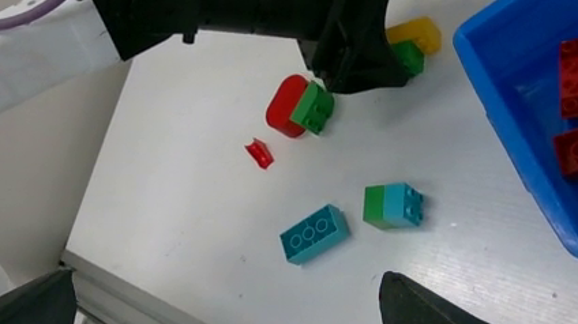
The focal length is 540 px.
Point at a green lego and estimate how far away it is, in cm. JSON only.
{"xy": [408, 53], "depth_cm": 49.0}
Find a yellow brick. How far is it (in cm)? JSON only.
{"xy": [420, 30], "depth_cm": 48.9}
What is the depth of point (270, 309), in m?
0.55
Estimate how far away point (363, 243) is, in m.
0.50
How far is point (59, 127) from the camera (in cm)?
88.3
